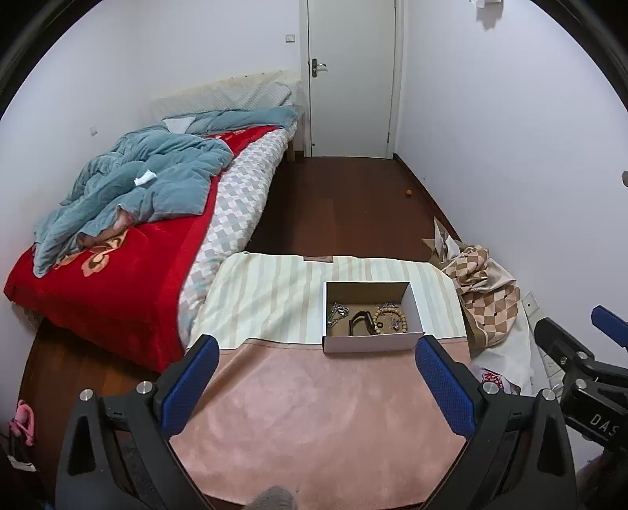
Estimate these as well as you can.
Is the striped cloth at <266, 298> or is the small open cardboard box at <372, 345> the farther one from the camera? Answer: the striped cloth
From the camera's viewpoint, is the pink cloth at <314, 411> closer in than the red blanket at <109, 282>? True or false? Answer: true
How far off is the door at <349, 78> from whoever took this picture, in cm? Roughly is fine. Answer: 172 cm
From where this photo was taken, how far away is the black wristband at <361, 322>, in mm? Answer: 484 mm
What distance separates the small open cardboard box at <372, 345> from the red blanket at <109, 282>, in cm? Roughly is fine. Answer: 68 cm
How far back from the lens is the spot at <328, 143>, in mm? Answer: 2242 mm
